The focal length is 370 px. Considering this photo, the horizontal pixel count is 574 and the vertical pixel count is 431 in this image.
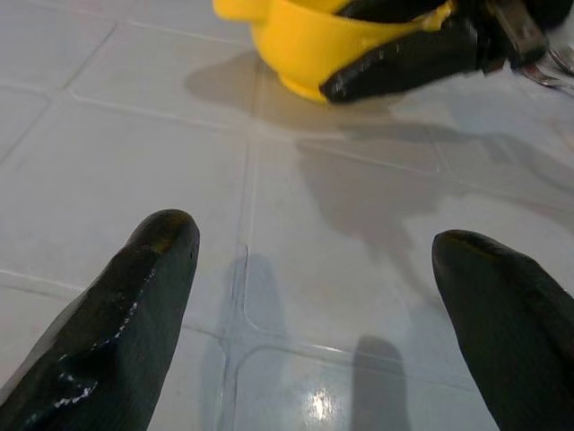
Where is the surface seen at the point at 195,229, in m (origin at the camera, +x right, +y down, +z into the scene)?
(-0.025, 0.004, 0.100)

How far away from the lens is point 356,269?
0.151 m

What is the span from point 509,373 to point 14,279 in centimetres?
15.0

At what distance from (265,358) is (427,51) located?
138 millimetres

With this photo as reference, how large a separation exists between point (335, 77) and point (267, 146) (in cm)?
5.0

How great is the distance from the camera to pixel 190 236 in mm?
93

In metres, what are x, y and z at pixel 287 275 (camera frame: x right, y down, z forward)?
(0.000, 0.023, 0.144)

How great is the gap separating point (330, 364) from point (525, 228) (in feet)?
0.434

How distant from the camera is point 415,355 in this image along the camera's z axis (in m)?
0.130

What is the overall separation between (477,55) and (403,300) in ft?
0.371

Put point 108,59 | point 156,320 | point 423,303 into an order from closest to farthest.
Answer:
point 156,320 → point 423,303 → point 108,59

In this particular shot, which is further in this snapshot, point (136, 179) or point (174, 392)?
point (136, 179)

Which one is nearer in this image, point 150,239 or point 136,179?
point 150,239

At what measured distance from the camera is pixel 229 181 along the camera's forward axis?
0.173 m

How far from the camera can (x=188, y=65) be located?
237mm

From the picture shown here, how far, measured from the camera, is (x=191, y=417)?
0.105m

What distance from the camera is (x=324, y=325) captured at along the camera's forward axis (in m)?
0.132

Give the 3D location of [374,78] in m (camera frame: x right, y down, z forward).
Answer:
(0.039, -0.062, 0.162)

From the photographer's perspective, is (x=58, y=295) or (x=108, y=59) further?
(x=108, y=59)

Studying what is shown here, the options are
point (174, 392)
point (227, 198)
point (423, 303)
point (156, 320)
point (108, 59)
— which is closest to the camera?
point (156, 320)

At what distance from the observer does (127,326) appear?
0.061m

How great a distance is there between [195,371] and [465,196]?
0.523 feet

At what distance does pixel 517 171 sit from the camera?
8.49 inches
